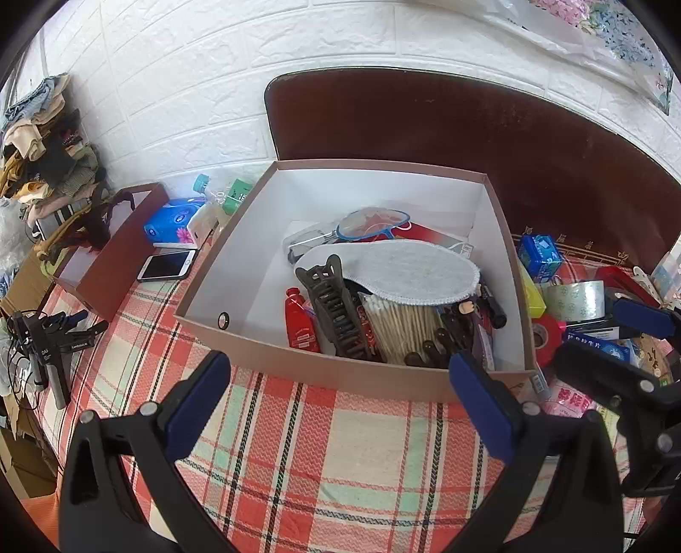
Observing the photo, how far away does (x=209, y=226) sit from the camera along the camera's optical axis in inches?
17.27

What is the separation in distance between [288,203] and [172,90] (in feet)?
0.960

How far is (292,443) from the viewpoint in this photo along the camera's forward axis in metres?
0.229

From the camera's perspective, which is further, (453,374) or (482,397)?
(453,374)

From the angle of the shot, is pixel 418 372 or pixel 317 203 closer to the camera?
pixel 418 372

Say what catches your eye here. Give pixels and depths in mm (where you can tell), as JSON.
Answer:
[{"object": "brown box lid", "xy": [115, 255]}, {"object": "smartphone", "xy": [167, 265], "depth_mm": 405}, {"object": "blue tissue pack", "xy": [170, 221], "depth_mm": 397}, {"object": "white brick wall", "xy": [179, 85], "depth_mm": 267}, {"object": "dark wooden headboard", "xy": [468, 141], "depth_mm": 268}, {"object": "green-capped bottle", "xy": [204, 187], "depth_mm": 364}]

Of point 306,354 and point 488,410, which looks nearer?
point 488,410

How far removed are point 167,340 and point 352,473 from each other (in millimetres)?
306

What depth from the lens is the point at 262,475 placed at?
205 mm

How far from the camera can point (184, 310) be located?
0.210m

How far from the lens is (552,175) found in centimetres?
25.4

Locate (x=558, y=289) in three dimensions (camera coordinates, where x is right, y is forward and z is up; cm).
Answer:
(27.1, 23.8, -1.8)

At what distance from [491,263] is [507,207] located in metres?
0.125

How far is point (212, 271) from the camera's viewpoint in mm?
248

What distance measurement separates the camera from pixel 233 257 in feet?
0.930

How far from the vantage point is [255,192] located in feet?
1.023

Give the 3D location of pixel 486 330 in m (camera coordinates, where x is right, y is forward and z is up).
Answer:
(0.144, 0.224, -0.054)

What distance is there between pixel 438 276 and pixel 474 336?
76mm
